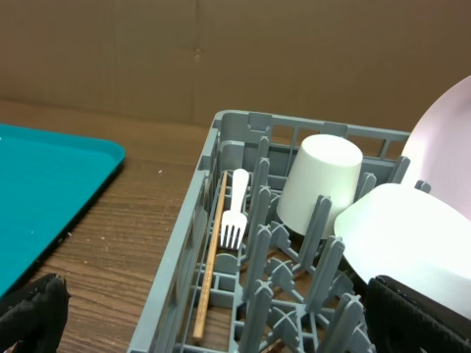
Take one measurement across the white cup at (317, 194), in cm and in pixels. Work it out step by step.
True size ≈ 10.0 cm
Endpoints: (304, 233), (338, 137)
Size in pixels = √((338 - 304)² + (233 - 137)²) = 102 px
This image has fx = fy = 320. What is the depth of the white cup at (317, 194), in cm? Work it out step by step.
Depth = focal length × true size / size in pixels = 320 × 10.0 / 102 = 31.4 cm
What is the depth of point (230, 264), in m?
0.293
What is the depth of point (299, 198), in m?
0.307
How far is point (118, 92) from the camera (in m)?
0.611
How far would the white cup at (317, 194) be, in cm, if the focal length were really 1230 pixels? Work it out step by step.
Depth = focal length × true size / size in pixels = 1230 × 10.0 / 102 = 120.6 cm
